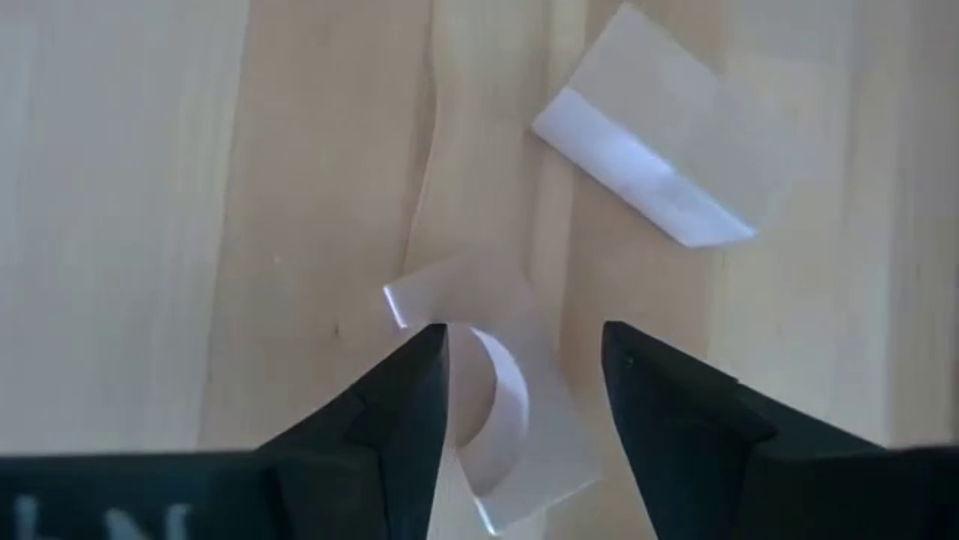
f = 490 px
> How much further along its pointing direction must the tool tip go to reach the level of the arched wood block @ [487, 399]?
The arched wood block @ [487, 399]: 0.8 inches.
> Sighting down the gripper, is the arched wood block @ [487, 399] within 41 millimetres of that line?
Yes
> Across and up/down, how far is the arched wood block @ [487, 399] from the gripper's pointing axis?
You'd move 0.3 inches to the left and 1.1 inches down.
